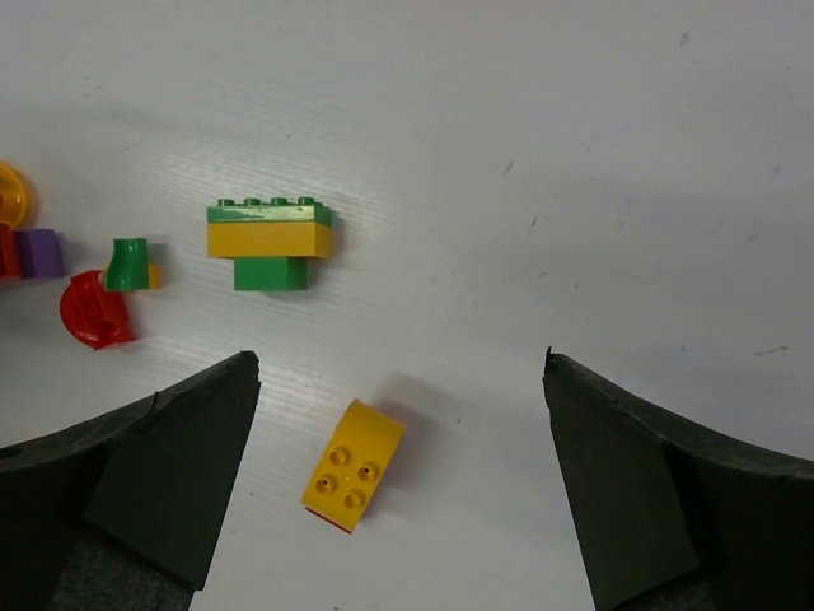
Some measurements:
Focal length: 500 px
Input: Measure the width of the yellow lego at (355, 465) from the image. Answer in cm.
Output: 3.1 centimetres.
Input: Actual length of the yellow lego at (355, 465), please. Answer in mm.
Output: 60 millimetres.
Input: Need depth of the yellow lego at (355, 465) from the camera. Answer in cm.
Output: 24.9 centimetres.
